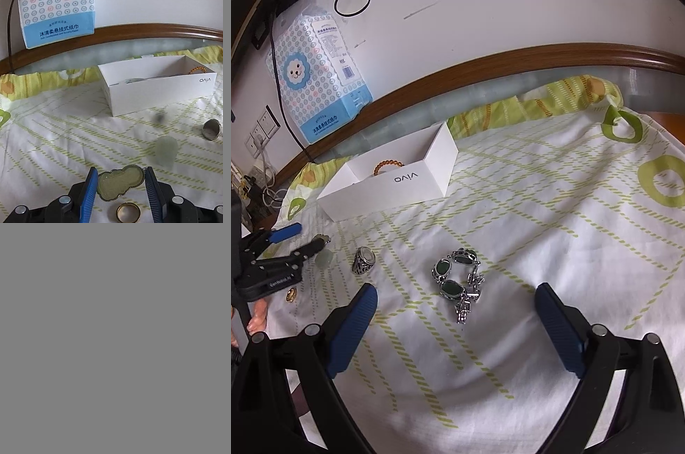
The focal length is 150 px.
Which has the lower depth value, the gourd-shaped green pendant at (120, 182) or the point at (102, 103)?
gourd-shaped green pendant at (120, 182)

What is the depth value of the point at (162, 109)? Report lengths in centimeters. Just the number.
21.3

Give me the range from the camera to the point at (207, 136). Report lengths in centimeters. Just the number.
15.9

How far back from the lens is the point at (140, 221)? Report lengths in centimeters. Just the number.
10.1

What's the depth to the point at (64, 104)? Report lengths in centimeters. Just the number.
25.7

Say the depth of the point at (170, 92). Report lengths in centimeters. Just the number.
21.0

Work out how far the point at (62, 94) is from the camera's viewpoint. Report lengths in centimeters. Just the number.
28.5

